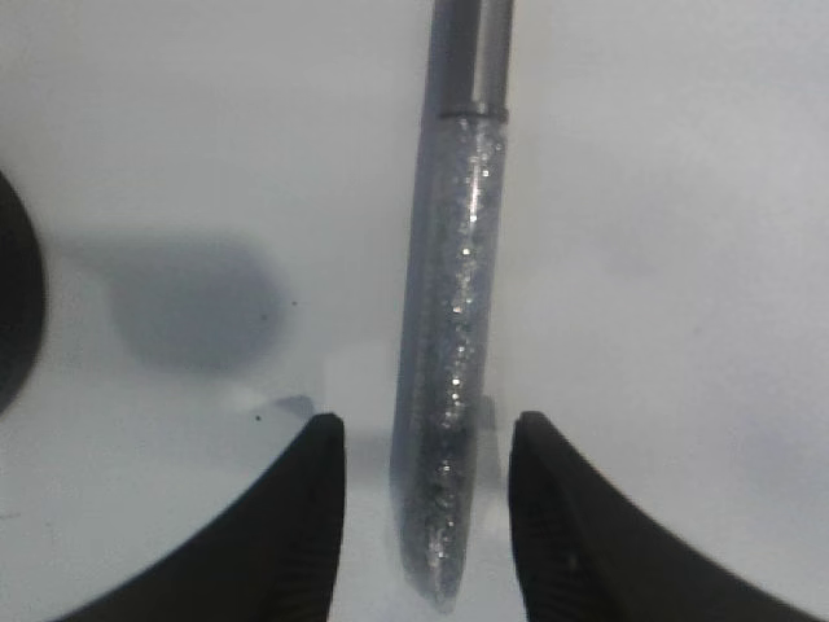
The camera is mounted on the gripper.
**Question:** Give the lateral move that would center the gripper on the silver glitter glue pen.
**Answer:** 0.6 centimeters to the right

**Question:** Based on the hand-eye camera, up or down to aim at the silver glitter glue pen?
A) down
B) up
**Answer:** B) up

